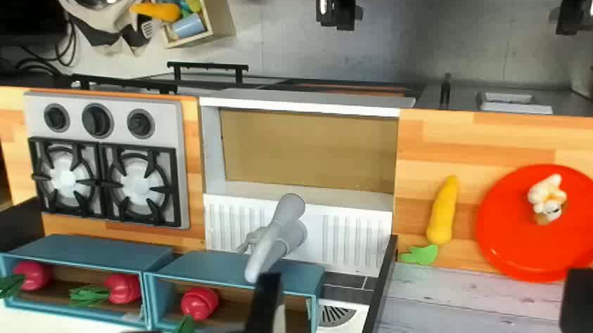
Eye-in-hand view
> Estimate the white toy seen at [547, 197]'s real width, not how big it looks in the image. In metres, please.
0.049 m.
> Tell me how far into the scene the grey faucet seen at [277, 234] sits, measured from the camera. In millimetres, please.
728 mm.
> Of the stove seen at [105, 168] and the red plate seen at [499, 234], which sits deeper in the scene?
The stove.
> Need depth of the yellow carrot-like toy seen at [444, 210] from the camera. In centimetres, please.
78.2 cm.
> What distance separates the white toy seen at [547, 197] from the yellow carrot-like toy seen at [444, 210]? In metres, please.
0.146 m.
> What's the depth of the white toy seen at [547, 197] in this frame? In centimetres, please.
73.0 cm.
